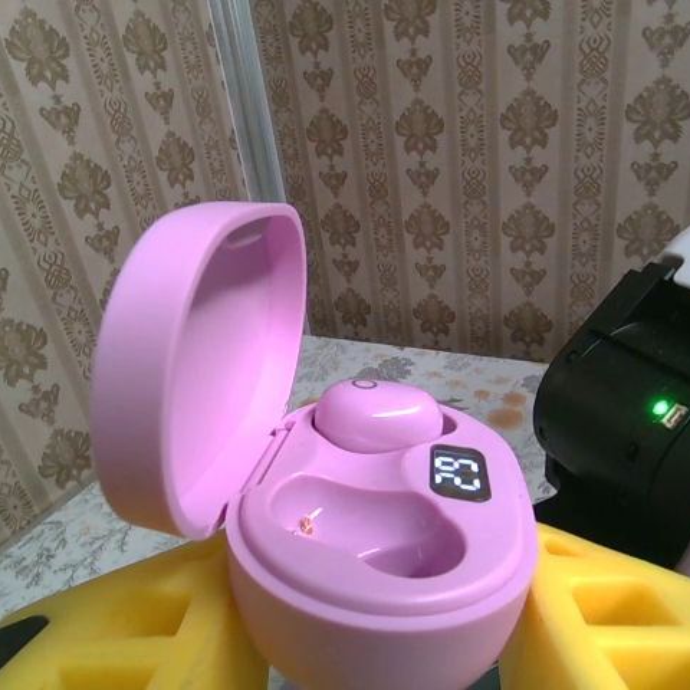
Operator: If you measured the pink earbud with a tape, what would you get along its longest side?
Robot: Roughly 2.1 centimetres at its longest.
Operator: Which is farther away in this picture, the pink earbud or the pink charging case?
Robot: It would be the pink earbud.
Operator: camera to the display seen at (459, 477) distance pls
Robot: Its depth is about 7.9 centimetres.
